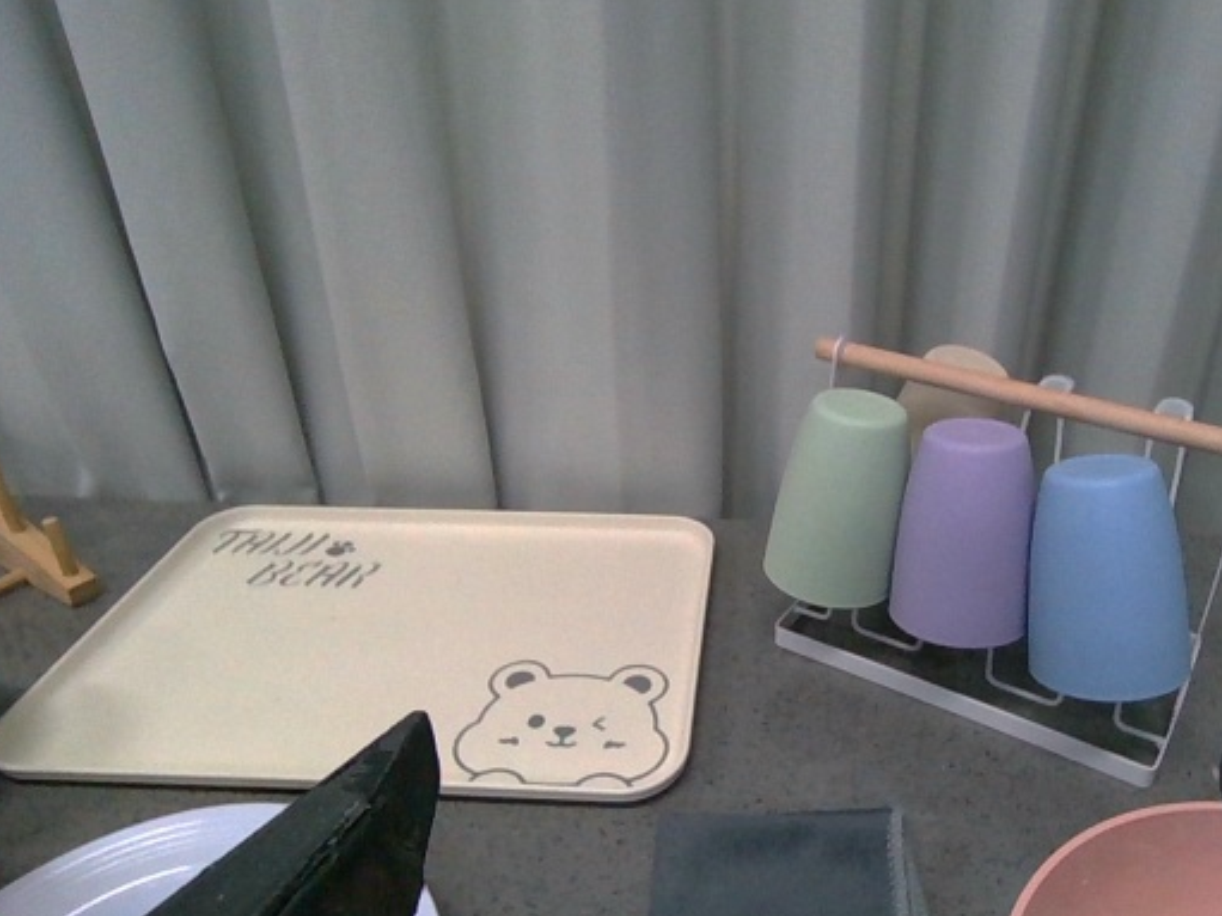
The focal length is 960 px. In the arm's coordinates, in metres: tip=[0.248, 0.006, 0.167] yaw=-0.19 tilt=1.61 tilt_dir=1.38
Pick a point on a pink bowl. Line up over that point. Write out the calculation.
Pink bowl: at (1158, 871)
Spot straight below the gripper: below the picture
Offset right in the picture ≈ 0.151 m
Offset up in the picture ≈ 0.184 m
Picture right, in the arm's axes = (cos(yaw), sin(yaw)) = (cos(-0.19), sin(-0.19)) = (0.982, -0.189)
Picture up, in the arm's axes = (-sin(yaw), cos(yaw)) = (0.189, 0.982)
Move = offset right × picture right + offset up × picture up = 0.151 × (0.982, -0.189) + 0.184 × (0.189, 0.982) = (0.183, 0.152) m
Target = tip + move = (0.248, 0.006) + (0.183, 0.152) = (0.431, 0.158) m
Distance to move = √(0.183² + 0.152²) = 0.238 m
Lined up before moving (within 0.02 m)? 0.238 ≥ 0.02, so no
